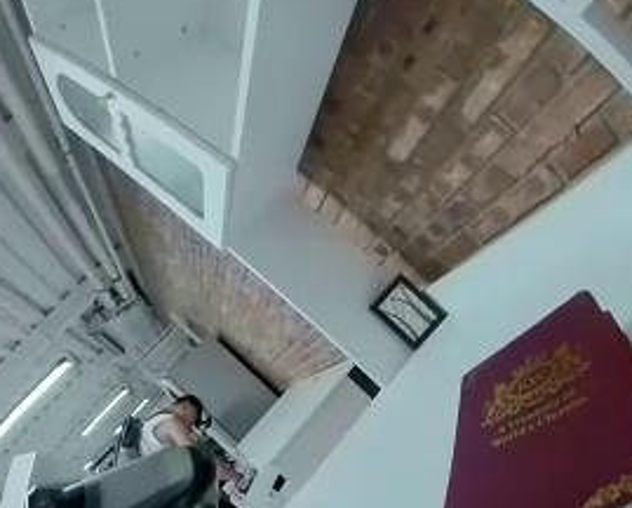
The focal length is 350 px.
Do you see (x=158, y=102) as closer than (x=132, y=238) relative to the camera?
Yes

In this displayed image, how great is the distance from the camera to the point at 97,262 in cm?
261.6

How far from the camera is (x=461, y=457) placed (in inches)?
10.17

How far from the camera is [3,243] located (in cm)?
193.7

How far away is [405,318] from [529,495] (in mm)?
689

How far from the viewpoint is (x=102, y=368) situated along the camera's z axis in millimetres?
3813

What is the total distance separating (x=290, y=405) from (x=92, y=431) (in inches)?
134.42

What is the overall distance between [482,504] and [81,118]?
1.122 metres

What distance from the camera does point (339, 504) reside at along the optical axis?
0.483 meters

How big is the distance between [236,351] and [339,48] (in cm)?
256.7

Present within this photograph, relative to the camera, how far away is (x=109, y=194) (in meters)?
2.210

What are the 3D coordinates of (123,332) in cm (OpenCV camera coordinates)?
(-228.8, 87.2, 376.5)

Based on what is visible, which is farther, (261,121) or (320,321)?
(320,321)

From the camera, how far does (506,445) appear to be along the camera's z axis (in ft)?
0.750

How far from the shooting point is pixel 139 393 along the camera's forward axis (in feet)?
12.723

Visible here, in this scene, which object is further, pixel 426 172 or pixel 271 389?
pixel 271 389

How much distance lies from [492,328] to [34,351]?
12.079 feet

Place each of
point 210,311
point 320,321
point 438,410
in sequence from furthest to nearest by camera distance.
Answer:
point 210,311
point 320,321
point 438,410

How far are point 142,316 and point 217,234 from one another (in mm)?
3732

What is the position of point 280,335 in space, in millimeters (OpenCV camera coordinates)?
(-187, 441, 1932)

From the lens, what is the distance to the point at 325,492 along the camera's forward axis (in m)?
0.558

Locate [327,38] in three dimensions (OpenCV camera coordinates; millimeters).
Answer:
(30, -346, 572)

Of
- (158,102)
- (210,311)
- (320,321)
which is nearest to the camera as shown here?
(158,102)
